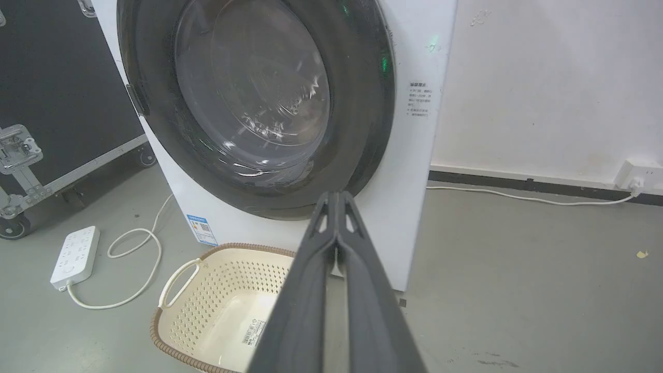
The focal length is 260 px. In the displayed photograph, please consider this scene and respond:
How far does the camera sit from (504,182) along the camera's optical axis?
91.2 cm

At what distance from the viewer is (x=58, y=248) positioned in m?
0.824

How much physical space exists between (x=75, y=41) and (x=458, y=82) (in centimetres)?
134.9

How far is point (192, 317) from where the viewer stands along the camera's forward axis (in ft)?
1.753

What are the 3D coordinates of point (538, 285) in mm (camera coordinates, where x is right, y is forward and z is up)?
(522, 608, -252)

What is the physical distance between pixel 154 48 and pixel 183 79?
0.211ft

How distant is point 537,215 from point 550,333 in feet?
1.383

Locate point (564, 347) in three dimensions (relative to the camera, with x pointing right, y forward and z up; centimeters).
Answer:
(48.4, 48.8, -33.6)

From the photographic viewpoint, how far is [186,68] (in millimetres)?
463

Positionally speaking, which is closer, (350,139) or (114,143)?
(350,139)

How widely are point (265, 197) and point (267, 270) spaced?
8.04 inches

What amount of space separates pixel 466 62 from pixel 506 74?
4.81 inches

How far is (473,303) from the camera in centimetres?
58.9

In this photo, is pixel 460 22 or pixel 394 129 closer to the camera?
pixel 394 129

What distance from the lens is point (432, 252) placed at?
28.57 inches

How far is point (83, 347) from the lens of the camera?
0.548 meters

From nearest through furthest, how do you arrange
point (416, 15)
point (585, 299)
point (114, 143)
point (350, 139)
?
point (416, 15) < point (350, 139) < point (585, 299) < point (114, 143)

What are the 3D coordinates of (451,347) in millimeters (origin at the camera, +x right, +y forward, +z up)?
(256, 514, -340)

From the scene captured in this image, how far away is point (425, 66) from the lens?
12.70 inches

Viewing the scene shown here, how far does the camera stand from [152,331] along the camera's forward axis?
421 millimetres

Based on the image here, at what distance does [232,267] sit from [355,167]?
1.352ft

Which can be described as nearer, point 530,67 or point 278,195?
point 278,195

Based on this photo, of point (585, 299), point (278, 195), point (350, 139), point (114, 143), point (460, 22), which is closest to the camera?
point (350, 139)
